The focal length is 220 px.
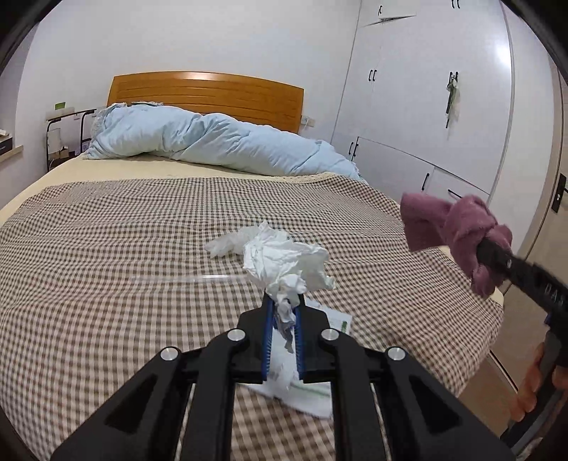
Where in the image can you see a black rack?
[48,140]

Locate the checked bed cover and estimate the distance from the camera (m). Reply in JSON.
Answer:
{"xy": [107, 266], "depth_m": 0.270}

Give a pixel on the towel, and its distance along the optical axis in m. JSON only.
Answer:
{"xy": [451, 227], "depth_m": 0.153}

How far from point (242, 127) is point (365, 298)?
79.7cm

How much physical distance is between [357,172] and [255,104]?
1.200 metres

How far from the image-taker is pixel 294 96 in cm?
169.7

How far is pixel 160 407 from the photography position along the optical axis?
1.59 inches

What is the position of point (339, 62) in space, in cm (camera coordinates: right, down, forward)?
(59.1, -182.6, 165.0)

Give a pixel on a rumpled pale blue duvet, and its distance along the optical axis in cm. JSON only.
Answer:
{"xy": [213, 142], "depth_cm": 78.2}

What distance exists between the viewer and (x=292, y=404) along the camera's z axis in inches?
6.55

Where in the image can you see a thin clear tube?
(178, 279)

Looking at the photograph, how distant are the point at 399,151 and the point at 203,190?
1.400 metres

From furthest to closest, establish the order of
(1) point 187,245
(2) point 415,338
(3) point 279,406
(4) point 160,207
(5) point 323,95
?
(5) point 323,95, (4) point 160,207, (1) point 187,245, (2) point 415,338, (3) point 279,406

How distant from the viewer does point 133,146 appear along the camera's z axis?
802 mm

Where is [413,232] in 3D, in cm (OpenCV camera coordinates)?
(14.2, -0.8, 20.6)

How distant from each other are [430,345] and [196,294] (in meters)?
0.368

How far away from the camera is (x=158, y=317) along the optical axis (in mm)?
224

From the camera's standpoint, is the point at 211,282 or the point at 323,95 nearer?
the point at 211,282

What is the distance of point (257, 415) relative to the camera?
0.506 feet

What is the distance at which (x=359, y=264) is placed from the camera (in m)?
0.429

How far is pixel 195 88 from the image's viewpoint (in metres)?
1.379

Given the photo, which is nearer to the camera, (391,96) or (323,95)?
(391,96)

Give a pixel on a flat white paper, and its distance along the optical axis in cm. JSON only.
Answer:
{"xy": [320, 394], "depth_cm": 18.1}
